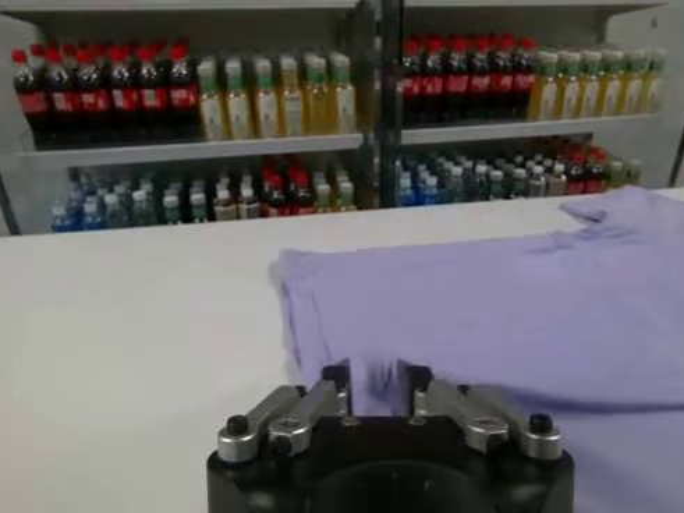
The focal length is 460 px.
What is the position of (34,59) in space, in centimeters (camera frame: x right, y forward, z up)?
(-77.3, 115.7, 49.4)

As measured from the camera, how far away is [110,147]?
3.931 ft

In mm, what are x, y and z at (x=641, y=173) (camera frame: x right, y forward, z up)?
(1030, 1562, 284)

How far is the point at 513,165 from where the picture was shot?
159.6 cm

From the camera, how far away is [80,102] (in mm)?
1159

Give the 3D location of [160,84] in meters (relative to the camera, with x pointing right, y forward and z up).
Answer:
(-0.463, 1.181, 0.439)

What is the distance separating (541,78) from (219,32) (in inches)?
38.72

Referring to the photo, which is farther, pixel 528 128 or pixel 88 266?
pixel 528 128

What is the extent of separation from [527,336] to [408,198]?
1.097 meters

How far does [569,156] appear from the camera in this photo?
5.047ft

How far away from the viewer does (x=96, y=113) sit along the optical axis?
1178 mm

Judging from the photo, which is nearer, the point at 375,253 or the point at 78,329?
the point at 78,329

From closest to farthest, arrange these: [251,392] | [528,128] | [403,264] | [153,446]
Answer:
[153,446]
[251,392]
[403,264]
[528,128]

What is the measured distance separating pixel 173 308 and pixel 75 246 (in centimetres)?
19.1

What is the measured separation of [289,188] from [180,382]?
1.116m

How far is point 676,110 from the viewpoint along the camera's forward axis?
1.394 m

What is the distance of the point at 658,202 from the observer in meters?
0.569

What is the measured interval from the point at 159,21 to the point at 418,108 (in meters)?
0.811

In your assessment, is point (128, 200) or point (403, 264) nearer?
point (403, 264)

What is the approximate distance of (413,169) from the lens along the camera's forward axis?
1.547m

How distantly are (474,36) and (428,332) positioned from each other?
53.72 inches

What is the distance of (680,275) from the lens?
1.345 feet

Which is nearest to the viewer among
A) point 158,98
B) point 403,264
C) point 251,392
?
point 251,392
